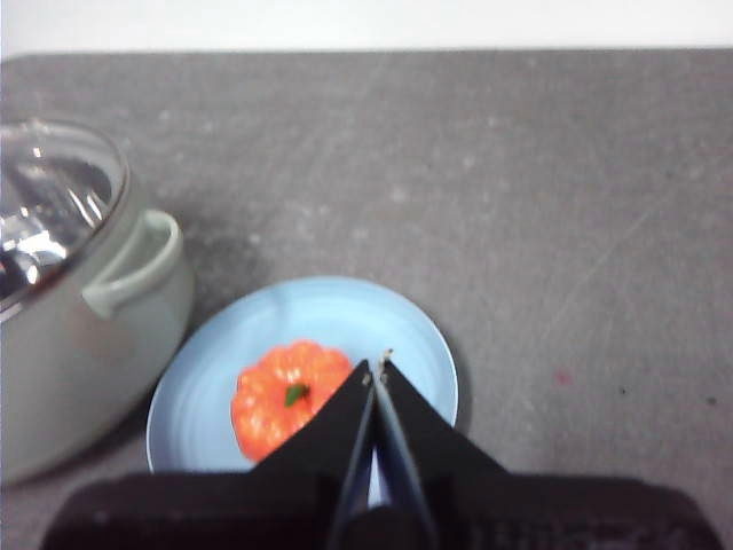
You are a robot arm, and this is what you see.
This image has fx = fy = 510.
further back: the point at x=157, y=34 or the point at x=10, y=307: The point at x=157, y=34.
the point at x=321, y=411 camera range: 9.9 cm.
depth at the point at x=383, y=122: 60.5 cm.
